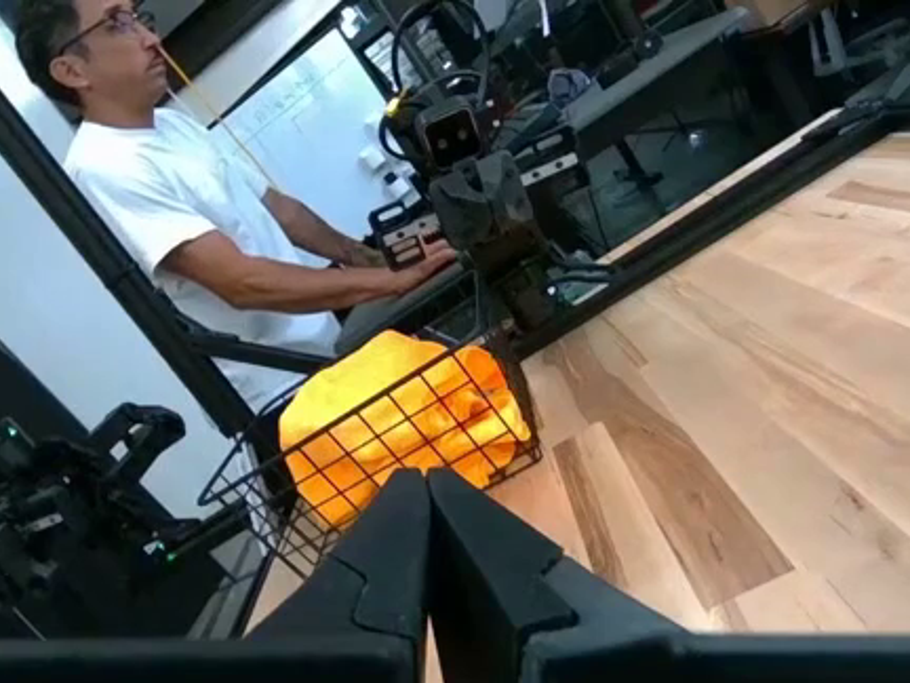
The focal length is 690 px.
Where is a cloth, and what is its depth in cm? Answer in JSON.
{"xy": [464, 431], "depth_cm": 52.6}
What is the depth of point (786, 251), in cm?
57.3
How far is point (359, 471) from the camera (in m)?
0.543
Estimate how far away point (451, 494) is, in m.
0.094
